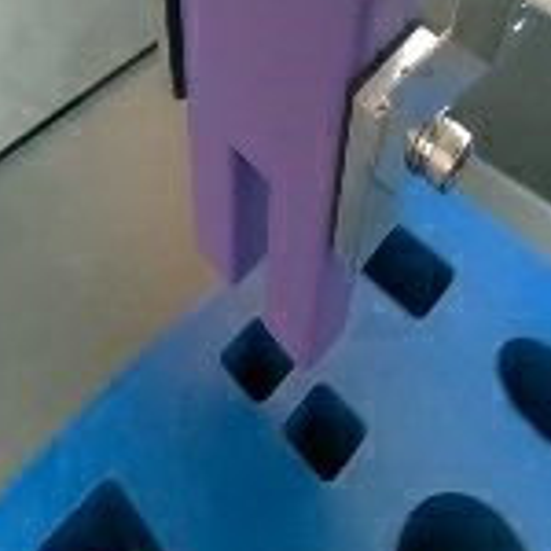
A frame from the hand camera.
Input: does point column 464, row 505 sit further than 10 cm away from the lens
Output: Yes
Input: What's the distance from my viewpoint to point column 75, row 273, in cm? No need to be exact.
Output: 30
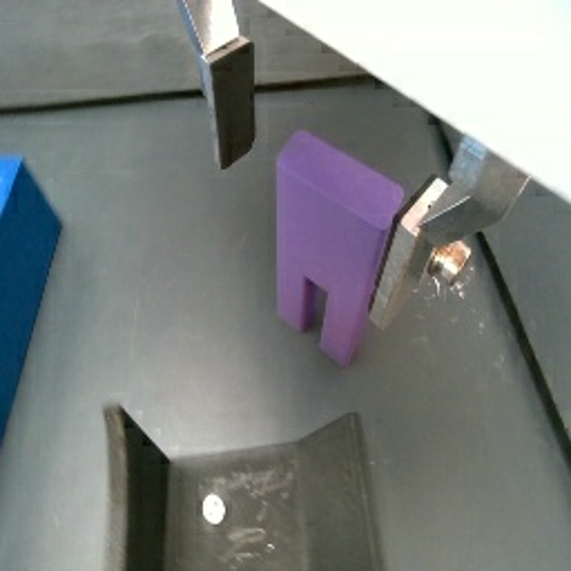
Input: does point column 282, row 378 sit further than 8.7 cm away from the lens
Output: Yes
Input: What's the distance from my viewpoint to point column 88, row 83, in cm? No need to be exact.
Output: 32
